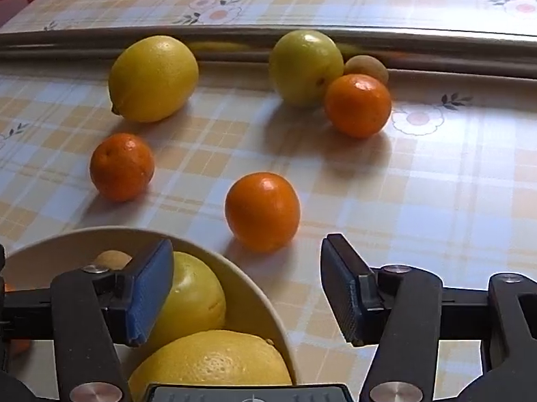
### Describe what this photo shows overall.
A black gripper with two jaws is held over a table covered with a checked, flower-patterned cloth. Several round fruits, orange, yellow and green, are spread across the cloth. More fruit sits in a pale bowl at the lower left.

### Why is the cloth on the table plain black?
The cloth isn't plain black; it's a pale one with a yellowish check and flower pattern.

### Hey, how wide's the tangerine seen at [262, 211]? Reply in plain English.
To grasp the tangerine seen at [262, 211], the gripper must open about 36 millimetres.

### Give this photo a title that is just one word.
Fruit

